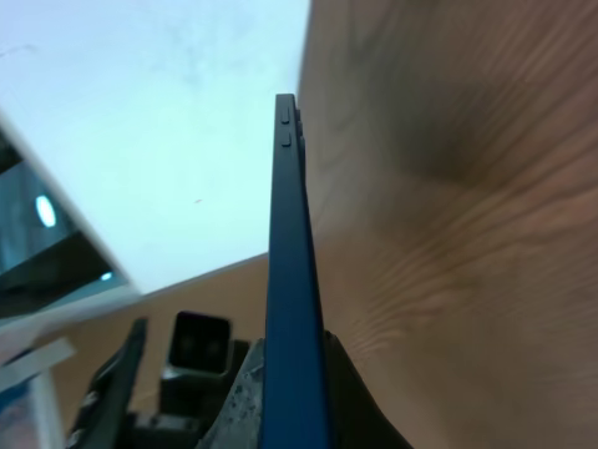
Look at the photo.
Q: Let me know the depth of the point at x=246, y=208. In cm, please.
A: 79.7 cm.
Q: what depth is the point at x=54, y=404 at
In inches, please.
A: 32.2 in.
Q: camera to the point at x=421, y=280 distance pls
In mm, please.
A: 414 mm.
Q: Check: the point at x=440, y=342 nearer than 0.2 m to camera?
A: No.
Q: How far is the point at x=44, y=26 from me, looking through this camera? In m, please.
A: 0.356 m.
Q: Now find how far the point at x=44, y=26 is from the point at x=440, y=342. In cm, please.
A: 48.7 cm.
